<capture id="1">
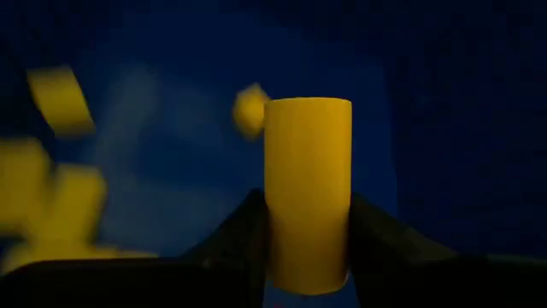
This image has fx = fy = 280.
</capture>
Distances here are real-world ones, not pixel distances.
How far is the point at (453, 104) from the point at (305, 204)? 28 centimetres.
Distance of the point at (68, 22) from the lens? 27 centimetres.
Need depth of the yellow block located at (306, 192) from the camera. 9 centimetres.
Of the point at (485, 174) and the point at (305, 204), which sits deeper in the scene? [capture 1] The point at (485, 174).
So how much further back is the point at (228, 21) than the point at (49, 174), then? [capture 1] 13 centimetres.
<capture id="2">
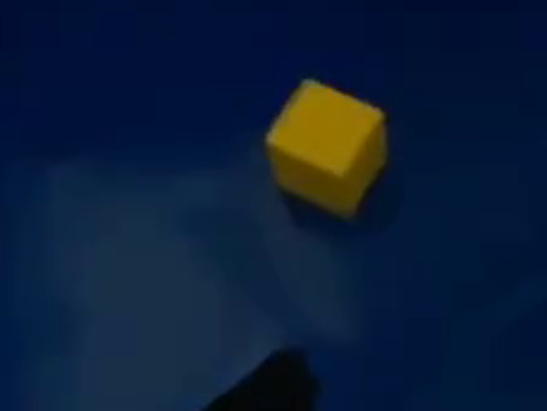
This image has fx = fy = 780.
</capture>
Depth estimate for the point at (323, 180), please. 26 centimetres.
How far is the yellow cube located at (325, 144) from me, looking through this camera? 26 centimetres.
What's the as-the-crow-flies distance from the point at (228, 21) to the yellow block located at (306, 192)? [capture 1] 32 centimetres.
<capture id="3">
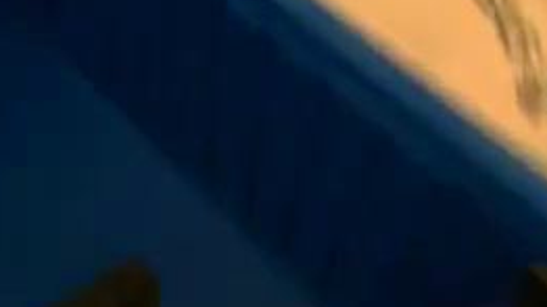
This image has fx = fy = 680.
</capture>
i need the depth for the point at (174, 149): 45 centimetres.
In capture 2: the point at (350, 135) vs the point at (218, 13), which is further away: The point at (218, 13).
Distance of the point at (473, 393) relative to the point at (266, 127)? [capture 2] 13 centimetres.
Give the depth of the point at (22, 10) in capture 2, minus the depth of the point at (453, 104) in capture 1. 6 centimetres.
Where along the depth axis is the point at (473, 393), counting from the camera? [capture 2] 24 centimetres.
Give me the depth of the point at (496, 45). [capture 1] 26 centimetres.
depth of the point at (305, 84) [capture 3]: 30 centimetres.
